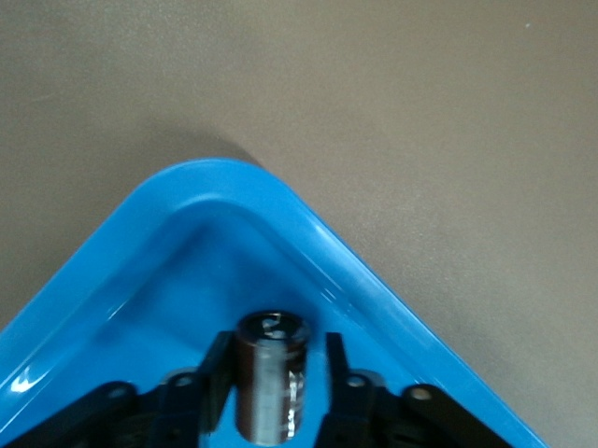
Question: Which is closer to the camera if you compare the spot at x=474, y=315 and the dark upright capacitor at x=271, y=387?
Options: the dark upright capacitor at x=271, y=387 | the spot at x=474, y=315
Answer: the dark upright capacitor at x=271, y=387

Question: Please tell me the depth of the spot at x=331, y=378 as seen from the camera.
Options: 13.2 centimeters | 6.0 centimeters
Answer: 13.2 centimeters

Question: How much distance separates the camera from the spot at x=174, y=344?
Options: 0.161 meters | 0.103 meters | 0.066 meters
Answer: 0.161 meters

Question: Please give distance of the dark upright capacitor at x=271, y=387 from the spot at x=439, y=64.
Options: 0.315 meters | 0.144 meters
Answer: 0.144 meters

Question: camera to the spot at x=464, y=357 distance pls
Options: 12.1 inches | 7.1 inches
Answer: 7.1 inches

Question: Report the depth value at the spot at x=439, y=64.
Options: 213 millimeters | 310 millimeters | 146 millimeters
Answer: 146 millimeters

